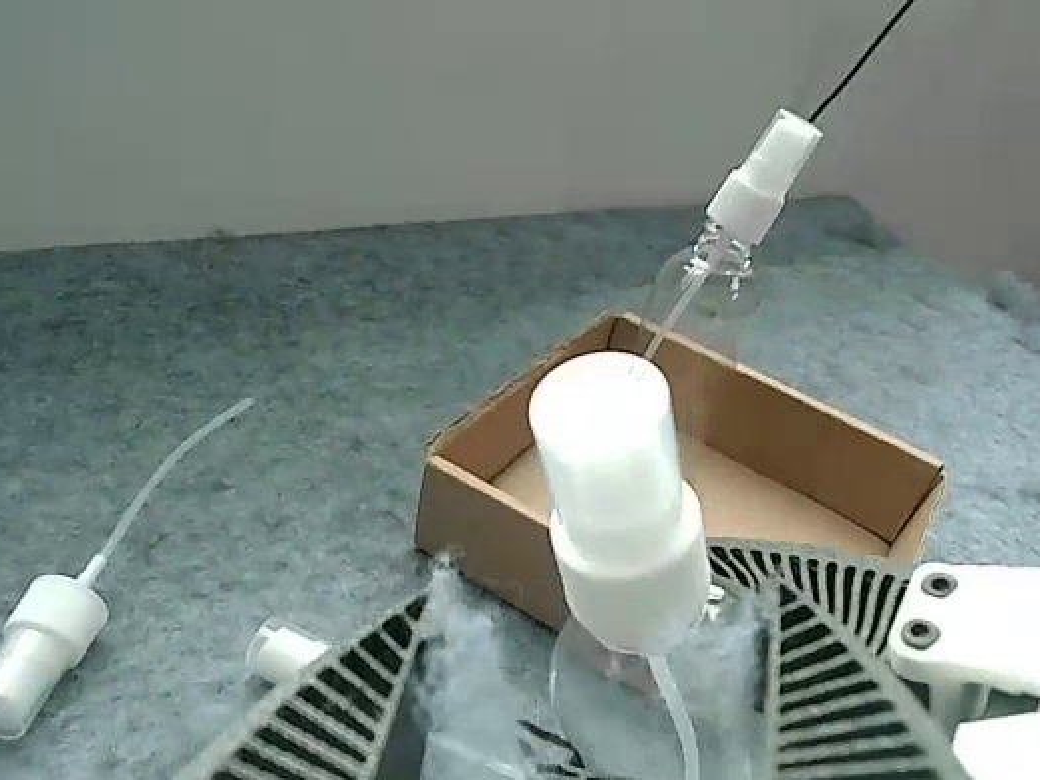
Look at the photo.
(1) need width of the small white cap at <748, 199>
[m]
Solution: 0.018 m
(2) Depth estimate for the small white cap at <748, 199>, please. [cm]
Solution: 31.4 cm
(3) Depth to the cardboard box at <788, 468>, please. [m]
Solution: 0.395 m
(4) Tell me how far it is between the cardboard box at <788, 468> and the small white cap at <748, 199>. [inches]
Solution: 5.1 in
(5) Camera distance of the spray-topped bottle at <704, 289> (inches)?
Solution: 13.2 in
